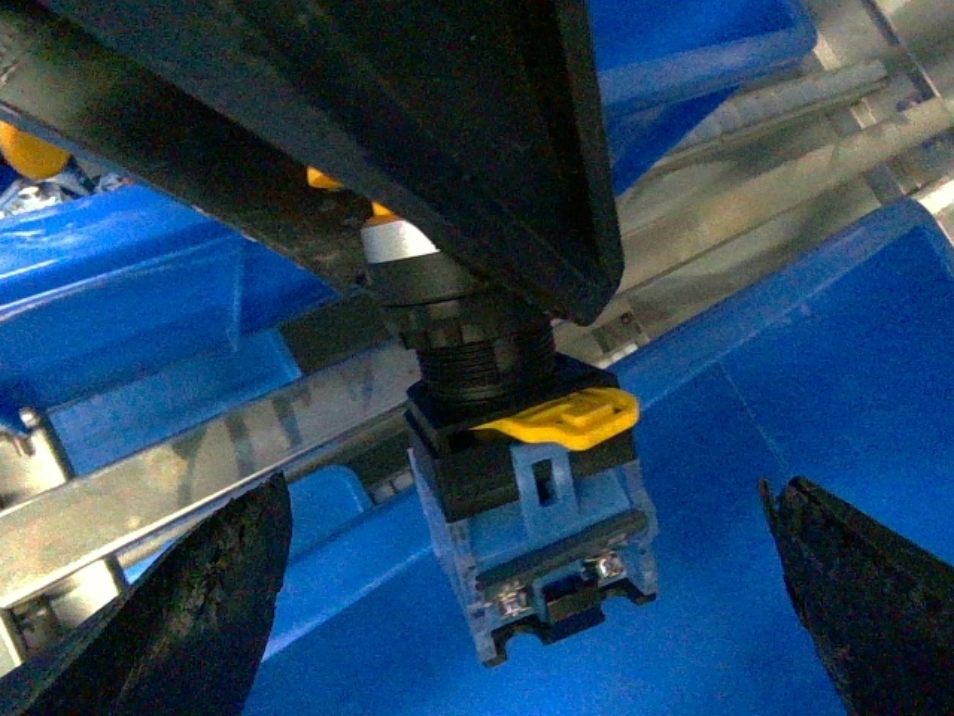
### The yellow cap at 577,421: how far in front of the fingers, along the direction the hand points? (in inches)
0.5

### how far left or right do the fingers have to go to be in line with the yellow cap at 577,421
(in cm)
1.0 to the right

